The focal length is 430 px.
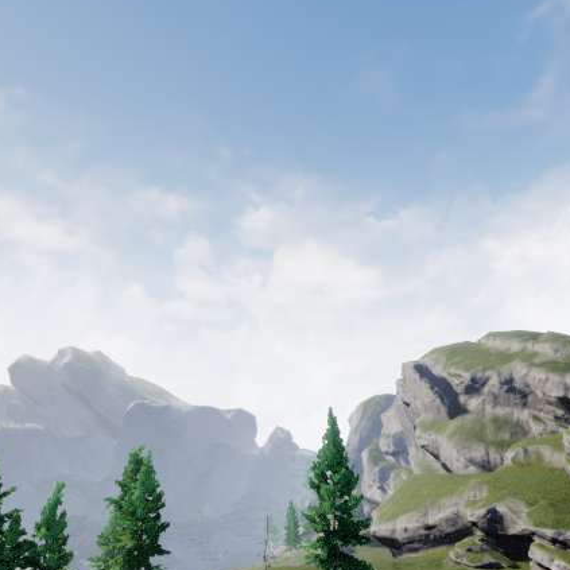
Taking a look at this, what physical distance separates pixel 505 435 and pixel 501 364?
1317 cm

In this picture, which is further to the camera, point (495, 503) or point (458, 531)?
point (458, 531)

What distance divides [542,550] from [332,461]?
25562 mm

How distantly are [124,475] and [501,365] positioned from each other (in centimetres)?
6254

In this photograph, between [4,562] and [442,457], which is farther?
[442,457]

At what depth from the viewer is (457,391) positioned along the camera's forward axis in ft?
253

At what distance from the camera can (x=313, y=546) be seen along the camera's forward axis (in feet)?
91.2

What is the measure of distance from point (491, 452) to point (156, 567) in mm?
50913

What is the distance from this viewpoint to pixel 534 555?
38.3m

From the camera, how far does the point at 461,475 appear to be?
63018 millimetres

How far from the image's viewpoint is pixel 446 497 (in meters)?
54.1

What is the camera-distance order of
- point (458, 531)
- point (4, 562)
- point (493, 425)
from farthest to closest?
point (493, 425) > point (458, 531) > point (4, 562)

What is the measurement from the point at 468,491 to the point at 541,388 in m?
23.8

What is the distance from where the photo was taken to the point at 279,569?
47.7 metres

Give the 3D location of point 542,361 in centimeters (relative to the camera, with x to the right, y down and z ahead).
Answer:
(4343, 1328, 6897)

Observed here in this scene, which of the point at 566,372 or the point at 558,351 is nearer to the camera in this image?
the point at 566,372

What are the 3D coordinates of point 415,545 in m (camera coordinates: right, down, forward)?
(16.92, 33.48, 53.49)

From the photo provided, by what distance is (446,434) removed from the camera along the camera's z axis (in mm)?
71741

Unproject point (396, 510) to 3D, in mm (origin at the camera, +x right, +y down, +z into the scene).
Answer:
(15695, 31351, 58058)

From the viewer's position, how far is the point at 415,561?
47056 mm

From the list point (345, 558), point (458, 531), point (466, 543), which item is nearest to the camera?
point (345, 558)

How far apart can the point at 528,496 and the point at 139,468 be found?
4240 cm

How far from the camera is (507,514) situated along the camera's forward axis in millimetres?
46329
